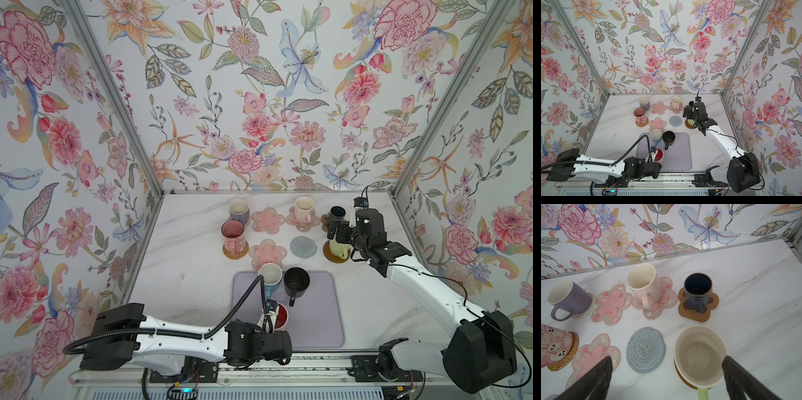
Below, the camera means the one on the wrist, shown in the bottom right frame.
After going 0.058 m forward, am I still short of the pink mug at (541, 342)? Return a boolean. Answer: True
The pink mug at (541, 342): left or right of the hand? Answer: Left
